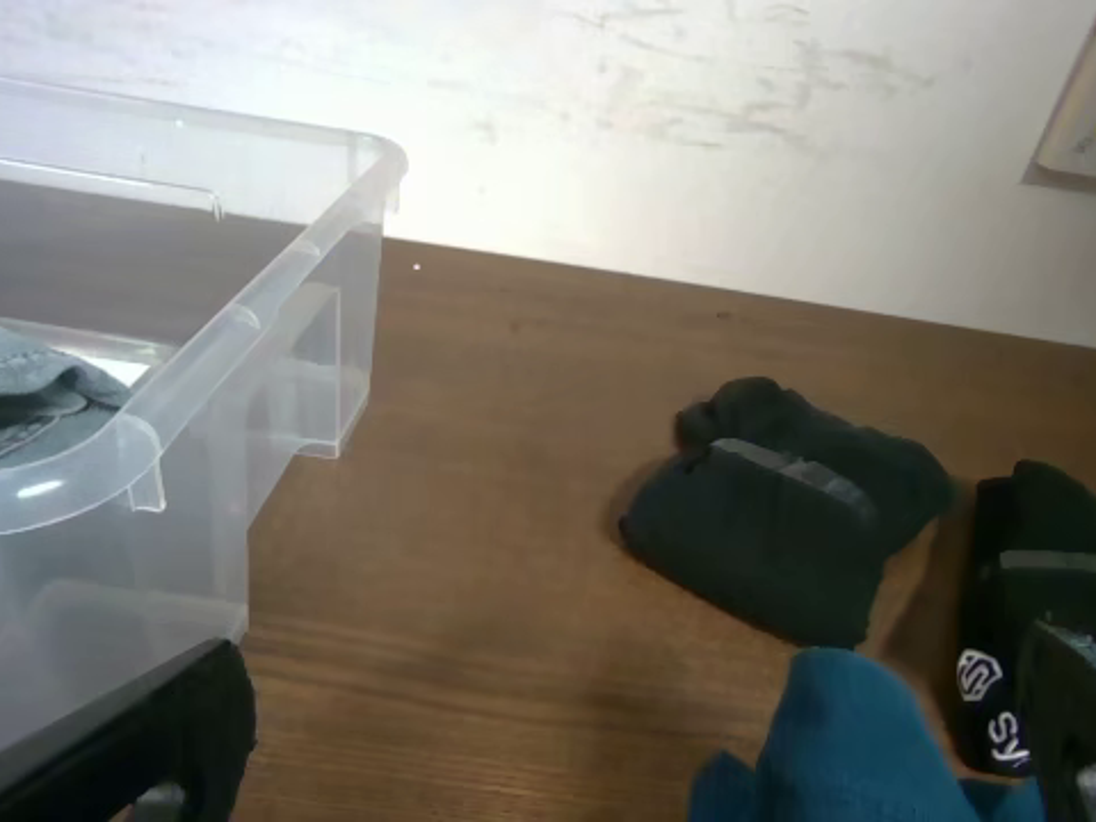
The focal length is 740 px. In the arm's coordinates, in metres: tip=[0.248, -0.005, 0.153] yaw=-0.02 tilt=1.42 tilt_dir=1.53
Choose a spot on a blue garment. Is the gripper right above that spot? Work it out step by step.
Blue garment: at (850, 763)
Spot straight below the gripper: below the image
Offset right in the image ~ 0.062 m
Offset up in the image ~ 0.030 m
Image right, in the arm's axes = (cos(yaw), sin(yaw)) = (cos(-0.02), sin(-0.02)) = (1.000, -0.020)
Image up, in the arm's axes = (-sin(yaw), cos(yaw)) = (0.020, 1.000)
Move = offset right * image right + offset up * image up = 0.062 * (1.000, -0.020) + 0.030 * (0.020, 1.000) = (0.063, 0.029) m
New position = tip + move = (0.248, -0.005) + (0.063, 0.029) = (0.311, 0.024) m
Length of the move = sqrt(0.063**2 + 0.029**2) = 0.069 m
Lined up (within 0.02 m)? 0.069 >= 0.02, so no
